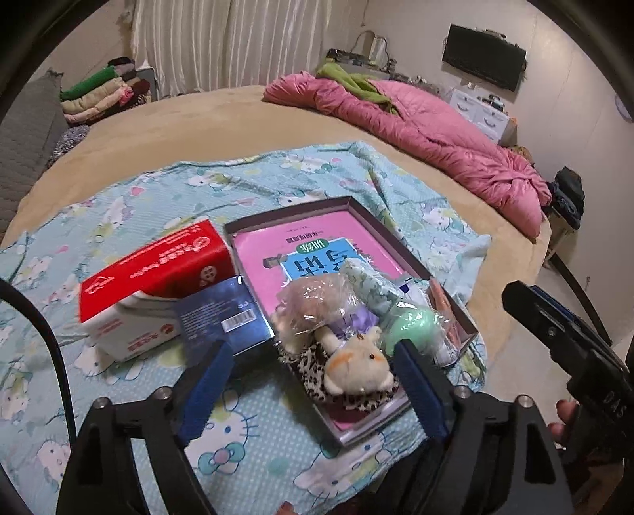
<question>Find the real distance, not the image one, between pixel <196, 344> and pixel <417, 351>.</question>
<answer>6.6 inches</answer>
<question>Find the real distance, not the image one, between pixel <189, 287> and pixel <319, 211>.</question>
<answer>10.0 inches</answer>
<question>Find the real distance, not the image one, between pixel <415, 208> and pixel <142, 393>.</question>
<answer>21.4 inches</answer>
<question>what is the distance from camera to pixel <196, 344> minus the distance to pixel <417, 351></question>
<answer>3.2 inches</answer>
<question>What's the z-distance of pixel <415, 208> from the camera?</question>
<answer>18.0 inches</answer>
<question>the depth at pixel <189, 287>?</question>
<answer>8.3 inches</answer>
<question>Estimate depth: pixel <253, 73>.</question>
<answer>77.7 inches</answer>
